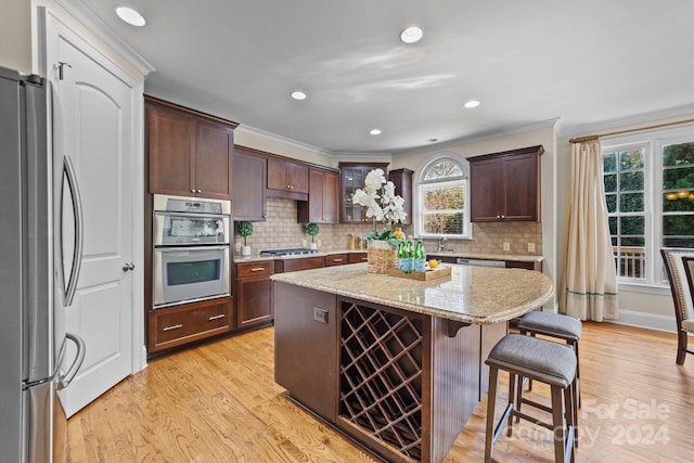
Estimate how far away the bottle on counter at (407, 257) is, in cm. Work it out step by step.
Endpoints: (408, 237), (407, 273)
Actual span ~ 26.1 cm
Span in the image = sqrt((408 - 407)**2 + (273 - 237)**2) = 36 px
Focal length ~ 290 px
Distance from the camera = focal length * actual span / span in the image = 290 * 26.1 / 36 = 210.2 cm
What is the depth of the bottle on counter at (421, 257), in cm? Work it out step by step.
Endpoints: (420, 239), (420, 272)
Actual span ~ 23.0 cm
Span in the image = 272 - 239 = 33 px
Distance from the camera = focal length * actual span / span in the image = 290 * 23.0 / 33 = 202.1 cm
